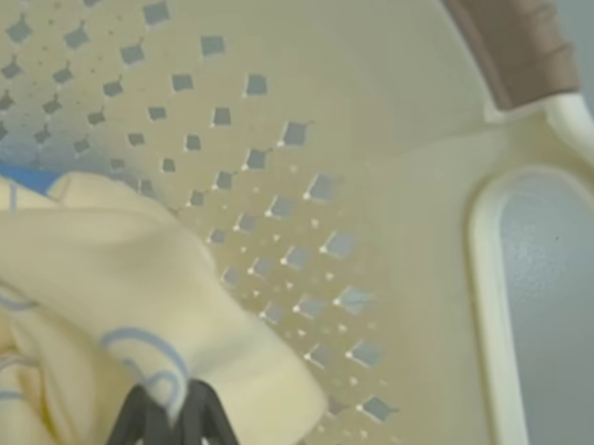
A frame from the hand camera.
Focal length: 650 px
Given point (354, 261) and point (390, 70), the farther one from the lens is point (354, 261).
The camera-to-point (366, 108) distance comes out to 13.0 cm.
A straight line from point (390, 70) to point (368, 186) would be 2.5 cm long.
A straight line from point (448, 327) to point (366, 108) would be 4.7 cm long.
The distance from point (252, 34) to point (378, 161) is 3.5 cm.
